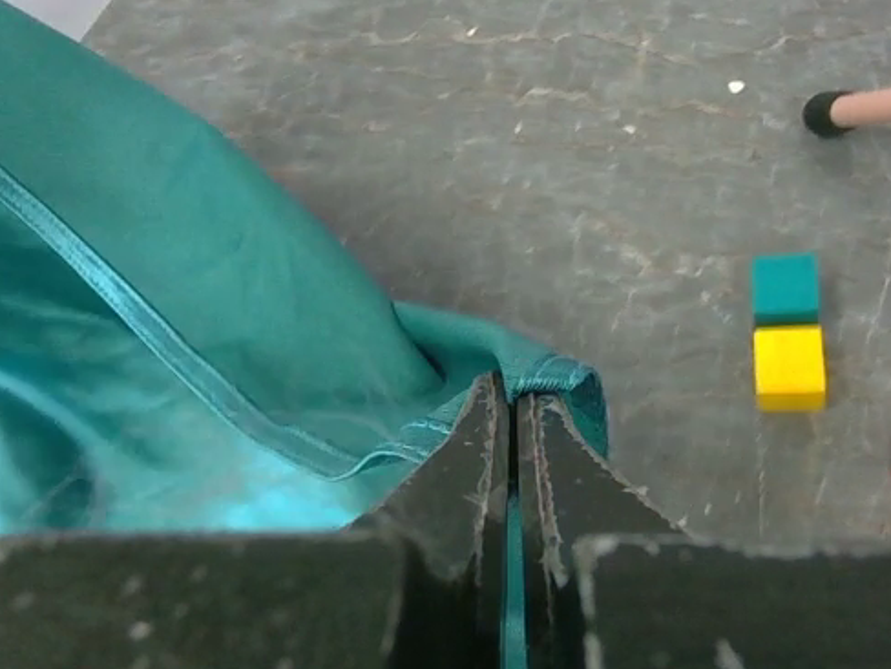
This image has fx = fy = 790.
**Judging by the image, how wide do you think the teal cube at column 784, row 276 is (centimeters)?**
Around 2.5 cm across.

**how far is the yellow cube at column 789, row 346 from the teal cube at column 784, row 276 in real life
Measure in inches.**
The distance is about 1.2 in.

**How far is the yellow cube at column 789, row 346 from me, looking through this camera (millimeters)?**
Approximately 299 mm.

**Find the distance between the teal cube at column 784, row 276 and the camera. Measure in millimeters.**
It's about 311 mm away.

